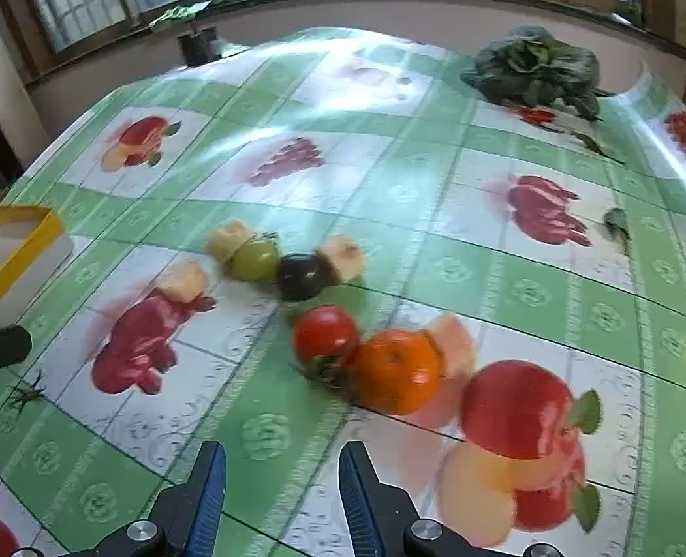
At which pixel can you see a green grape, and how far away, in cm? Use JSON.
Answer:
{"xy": [254, 259], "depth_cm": 22.6}

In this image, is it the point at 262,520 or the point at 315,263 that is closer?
the point at 262,520

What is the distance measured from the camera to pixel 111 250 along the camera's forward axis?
0.29 metres

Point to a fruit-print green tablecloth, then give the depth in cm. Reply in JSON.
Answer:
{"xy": [534, 294], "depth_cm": 21.4}

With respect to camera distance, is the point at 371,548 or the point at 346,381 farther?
the point at 346,381

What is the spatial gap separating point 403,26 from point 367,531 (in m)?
1.37

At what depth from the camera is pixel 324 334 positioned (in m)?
0.17

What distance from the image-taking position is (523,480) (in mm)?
142

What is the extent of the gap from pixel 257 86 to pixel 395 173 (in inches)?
9.62

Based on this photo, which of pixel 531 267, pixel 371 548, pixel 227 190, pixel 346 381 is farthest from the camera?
pixel 227 190

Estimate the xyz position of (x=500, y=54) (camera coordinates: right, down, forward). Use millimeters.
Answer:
(199, -277, 409)

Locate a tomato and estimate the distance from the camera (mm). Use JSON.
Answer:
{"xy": [326, 334], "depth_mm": 171}

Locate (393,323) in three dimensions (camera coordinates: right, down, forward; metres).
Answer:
(0.026, 0.023, 0.207)

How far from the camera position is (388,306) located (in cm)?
21.5

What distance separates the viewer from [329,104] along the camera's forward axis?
43.3cm

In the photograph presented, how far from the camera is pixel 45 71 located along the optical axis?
1.47 m

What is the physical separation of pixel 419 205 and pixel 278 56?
34.7 cm

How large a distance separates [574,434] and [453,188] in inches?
7.72

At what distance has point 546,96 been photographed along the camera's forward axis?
0.41 metres

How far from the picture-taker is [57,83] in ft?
4.84

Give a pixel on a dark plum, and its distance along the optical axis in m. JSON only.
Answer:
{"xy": [300, 276], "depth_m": 0.211}
